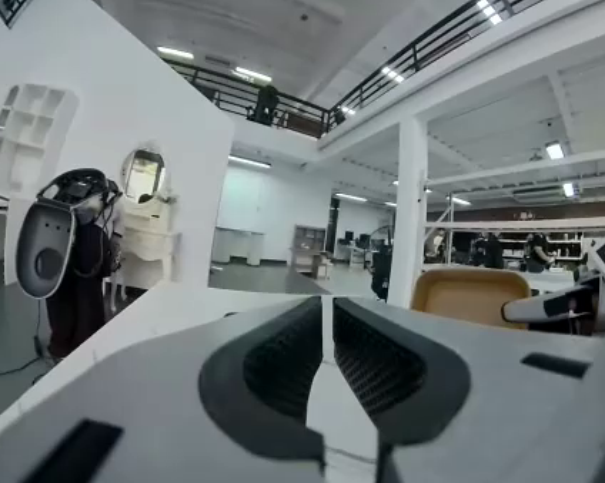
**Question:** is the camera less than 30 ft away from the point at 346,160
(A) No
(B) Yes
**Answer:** B

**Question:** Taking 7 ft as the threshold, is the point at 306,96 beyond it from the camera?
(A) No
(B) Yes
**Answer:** B

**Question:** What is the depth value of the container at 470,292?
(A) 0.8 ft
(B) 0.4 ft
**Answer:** A

